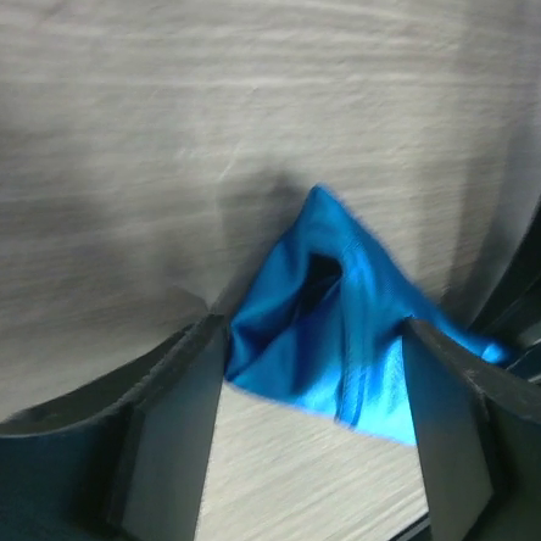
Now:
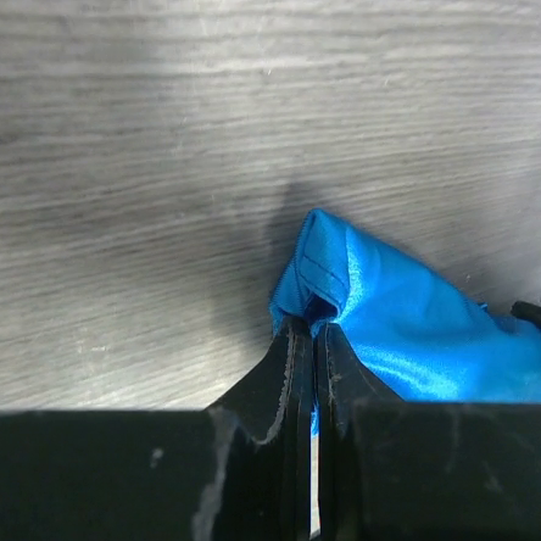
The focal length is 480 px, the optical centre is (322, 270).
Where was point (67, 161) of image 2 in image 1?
[93, 156]
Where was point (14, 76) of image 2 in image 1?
[55, 83]
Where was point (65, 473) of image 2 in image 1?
on the gripper
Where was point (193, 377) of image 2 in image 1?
hidden
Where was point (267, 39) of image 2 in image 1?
[251, 62]
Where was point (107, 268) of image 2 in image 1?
[122, 259]
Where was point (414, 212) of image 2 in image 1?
[387, 221]
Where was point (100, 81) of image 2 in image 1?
[121, 90]
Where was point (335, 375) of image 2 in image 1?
on the gripper
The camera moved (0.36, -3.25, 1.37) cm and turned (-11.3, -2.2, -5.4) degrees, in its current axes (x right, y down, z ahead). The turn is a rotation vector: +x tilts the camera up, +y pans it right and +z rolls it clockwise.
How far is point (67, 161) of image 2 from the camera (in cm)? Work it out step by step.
In image 1: (93, 156)
Lens distortion: small
Corrected for the turn = (93, 156) rotated by (11.3, 2.2, 5.4) degrees = (116, 31)
Disparity in y = 31 - 161 = -130 px
Pixels from centre = 31 - 270 = -239 px
Depth = (focal length * move down - pixels from centre * move ahead) / disparity = (480 * (-3.25) - (-239) * 1.37) / (-130) = (-1560 - (-327.43)) / (-130) = -1232.57 / (-130) = 9.5 cm
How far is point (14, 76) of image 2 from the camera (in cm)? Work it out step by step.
In image 1: (55, 83)
Lens distortion: too large to triangulate
Depth ~ 8.2 cm
